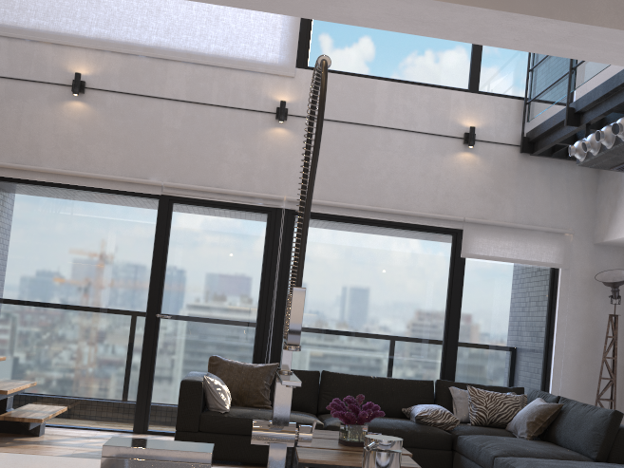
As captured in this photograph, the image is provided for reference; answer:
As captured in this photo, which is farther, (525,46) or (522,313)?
(522,313)

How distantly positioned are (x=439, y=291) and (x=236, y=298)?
1.81 m

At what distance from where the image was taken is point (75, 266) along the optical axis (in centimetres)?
731

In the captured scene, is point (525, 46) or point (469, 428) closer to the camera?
point (525, 46)

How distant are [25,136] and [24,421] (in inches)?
93.8

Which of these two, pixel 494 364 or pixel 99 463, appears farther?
pixel 494 364

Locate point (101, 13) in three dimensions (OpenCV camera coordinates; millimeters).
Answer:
(-1786, -1871, 7463)

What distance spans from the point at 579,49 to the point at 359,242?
173 inches

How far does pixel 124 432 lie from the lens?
23.6 feet

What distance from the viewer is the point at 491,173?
7.62 metres

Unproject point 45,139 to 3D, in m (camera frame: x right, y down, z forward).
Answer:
(-2.23, -0.79, 7.33)

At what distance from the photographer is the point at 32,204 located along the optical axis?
733 cm

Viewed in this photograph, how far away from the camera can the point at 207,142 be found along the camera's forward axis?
24.4ft

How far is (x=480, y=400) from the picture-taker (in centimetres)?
658

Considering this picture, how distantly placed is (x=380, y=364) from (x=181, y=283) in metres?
1.88

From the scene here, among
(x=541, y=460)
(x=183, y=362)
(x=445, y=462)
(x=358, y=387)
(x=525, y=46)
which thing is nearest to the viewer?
(x=525, y=46)

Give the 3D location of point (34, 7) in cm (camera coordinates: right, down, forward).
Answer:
(-232, -190, 742)

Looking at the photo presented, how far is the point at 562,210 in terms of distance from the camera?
7639mm

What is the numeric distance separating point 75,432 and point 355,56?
4.04m

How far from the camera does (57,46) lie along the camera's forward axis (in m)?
7.42

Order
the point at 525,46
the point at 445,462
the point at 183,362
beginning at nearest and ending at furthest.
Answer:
the point at 525,46 → the point at 445,462 → the point at 183,362

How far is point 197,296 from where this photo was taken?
24.2 ft

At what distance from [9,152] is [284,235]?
2377mm
